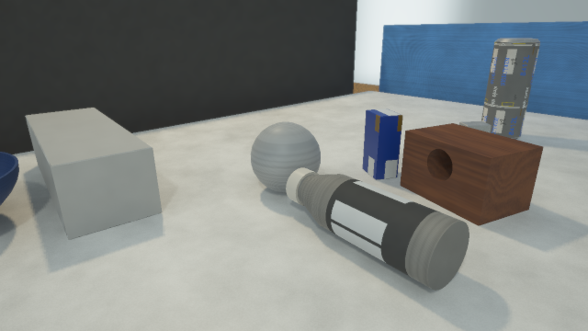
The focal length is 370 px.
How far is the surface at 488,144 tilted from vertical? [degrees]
90

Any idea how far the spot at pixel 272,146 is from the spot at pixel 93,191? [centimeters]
14.4

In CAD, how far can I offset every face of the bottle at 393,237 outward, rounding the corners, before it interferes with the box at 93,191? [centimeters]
10.7

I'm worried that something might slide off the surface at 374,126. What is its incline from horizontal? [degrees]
90

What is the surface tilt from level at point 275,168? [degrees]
89

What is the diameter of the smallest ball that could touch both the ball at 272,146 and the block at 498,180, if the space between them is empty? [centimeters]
8.1

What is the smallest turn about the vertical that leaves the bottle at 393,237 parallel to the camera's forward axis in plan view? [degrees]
38

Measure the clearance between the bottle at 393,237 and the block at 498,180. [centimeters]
6.7

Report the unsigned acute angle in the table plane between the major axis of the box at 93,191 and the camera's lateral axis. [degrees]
52

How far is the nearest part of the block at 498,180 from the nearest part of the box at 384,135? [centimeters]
1.7

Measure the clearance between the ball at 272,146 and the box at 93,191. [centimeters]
8.3

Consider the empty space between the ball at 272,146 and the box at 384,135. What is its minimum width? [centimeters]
6.1

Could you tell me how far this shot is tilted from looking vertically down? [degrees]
70

